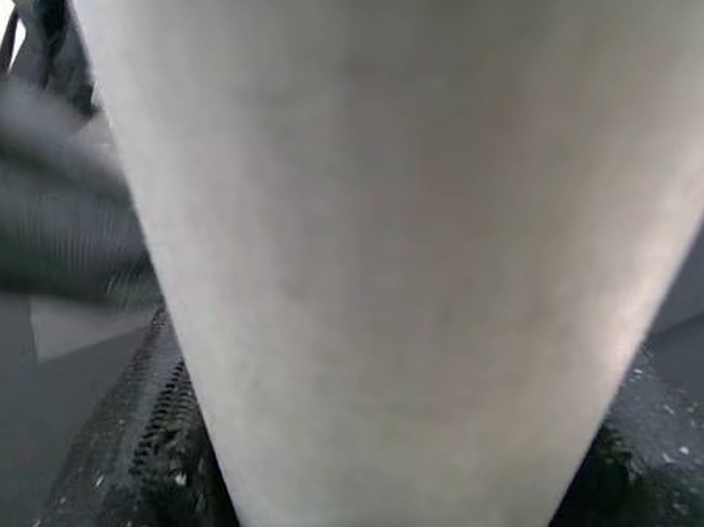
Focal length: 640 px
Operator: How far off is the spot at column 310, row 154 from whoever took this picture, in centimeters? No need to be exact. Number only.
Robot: 4
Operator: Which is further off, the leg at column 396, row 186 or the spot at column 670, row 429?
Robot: spot at column 670, row 429
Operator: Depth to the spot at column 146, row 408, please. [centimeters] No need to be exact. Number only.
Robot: 7
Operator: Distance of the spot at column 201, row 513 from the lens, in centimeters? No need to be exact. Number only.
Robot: 6
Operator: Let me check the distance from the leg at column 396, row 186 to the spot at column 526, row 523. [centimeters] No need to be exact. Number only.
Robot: 4
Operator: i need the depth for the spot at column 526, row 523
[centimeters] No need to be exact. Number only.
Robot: 6
